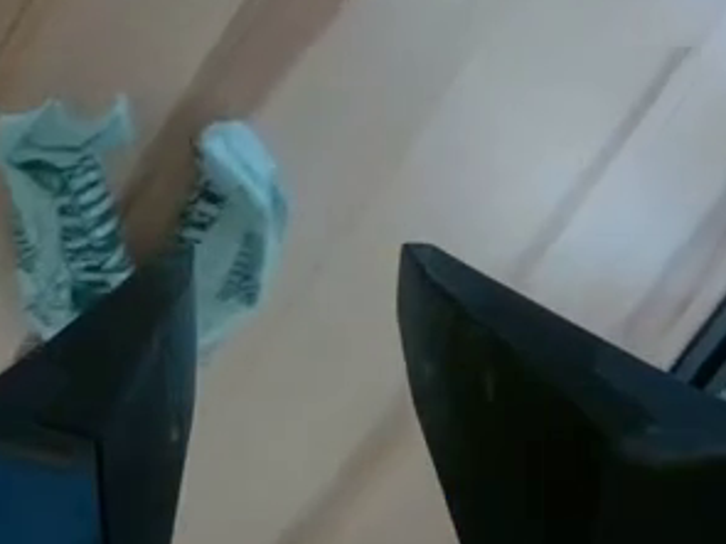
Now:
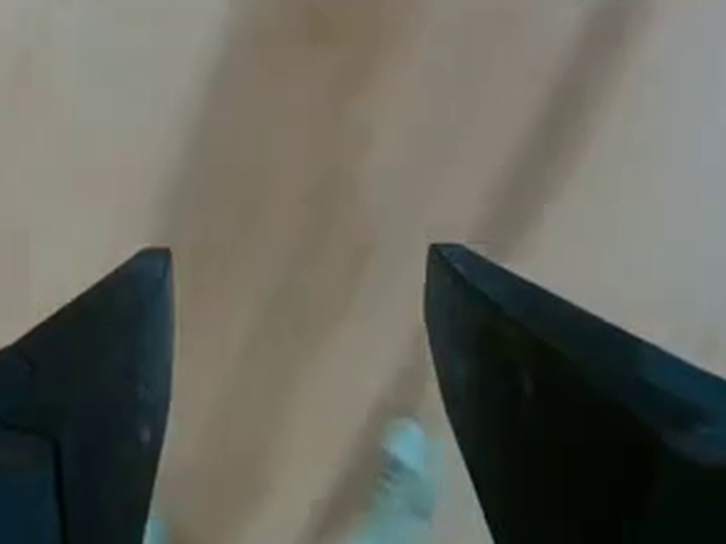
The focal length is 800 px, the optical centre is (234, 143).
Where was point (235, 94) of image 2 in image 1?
out of view
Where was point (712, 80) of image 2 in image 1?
out of view
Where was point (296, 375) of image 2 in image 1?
[0, 17]
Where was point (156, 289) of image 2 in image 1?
on the gripper
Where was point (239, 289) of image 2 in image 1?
out of view
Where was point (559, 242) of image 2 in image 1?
out of view
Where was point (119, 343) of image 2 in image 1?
on the gripper
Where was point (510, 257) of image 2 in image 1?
out of view
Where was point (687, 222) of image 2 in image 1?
out of view
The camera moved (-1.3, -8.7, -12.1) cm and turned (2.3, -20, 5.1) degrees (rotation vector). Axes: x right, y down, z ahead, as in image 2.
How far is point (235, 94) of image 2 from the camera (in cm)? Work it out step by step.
Same point in image 1: out of view, so can't triangulate
Estimated depth ≈ 23.0 cm
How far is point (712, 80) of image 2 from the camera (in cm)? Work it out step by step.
Same point in image 1: out of view, so can't triangulate
Estimated depth ≈ 22.6 cm
